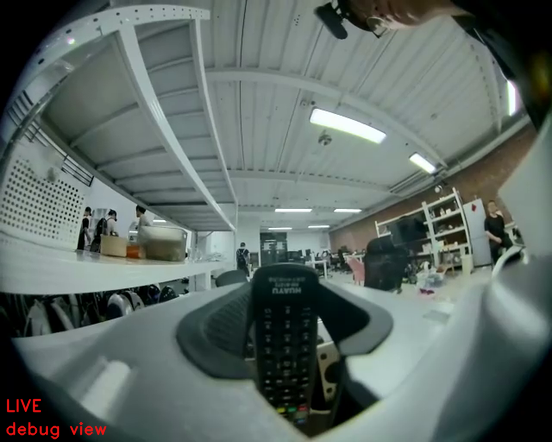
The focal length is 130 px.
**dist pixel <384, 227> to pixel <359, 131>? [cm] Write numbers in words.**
Four hundred fourteen centimetres

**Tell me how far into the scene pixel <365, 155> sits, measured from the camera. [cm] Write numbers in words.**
Two hundred thirty-four centimetres

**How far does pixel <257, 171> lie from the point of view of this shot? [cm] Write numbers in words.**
Two hundred seventy centimetres

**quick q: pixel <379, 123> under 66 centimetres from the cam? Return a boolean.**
False

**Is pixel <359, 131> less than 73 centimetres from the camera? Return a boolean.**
False

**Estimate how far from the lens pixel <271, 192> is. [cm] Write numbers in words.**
Three hundred sixty-six centimetres

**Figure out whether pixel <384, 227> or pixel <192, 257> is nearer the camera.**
Pixel <192, 257>

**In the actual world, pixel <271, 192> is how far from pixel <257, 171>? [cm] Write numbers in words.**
One hundred two centimetres

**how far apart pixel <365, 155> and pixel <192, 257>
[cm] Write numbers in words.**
Three hundred twenty-seven centimetres

